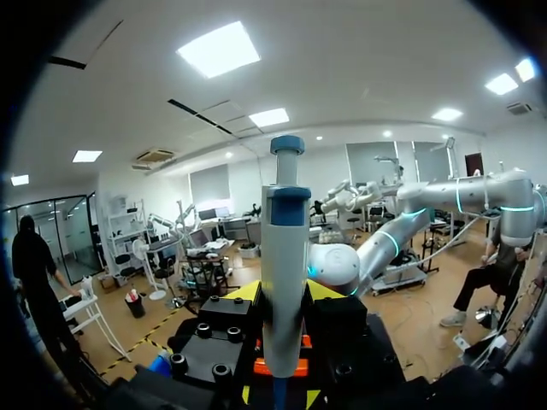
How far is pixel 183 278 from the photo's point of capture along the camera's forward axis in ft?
8.681

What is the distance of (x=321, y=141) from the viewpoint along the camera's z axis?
171.06 inches

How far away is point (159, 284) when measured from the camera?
259.1 cm

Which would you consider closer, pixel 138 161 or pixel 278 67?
pixel 278 67

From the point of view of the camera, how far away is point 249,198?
5483 millimetres

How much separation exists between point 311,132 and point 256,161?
2.202 meters

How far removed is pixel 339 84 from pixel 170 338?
119.69 inches

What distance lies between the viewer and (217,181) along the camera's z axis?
219.69 inches

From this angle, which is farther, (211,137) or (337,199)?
(211,137)

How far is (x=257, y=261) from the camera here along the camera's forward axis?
3550mm

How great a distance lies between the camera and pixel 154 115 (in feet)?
5.619

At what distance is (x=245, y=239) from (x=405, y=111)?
17.386ft

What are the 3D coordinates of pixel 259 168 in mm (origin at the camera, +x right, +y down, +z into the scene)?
(-665, -1354, 5320)

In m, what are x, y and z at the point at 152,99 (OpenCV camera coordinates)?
(-1.471, -1.304, 1.359)

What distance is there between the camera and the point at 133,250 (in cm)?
206.3

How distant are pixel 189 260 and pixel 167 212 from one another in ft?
13.743

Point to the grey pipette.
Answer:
(284, 282)
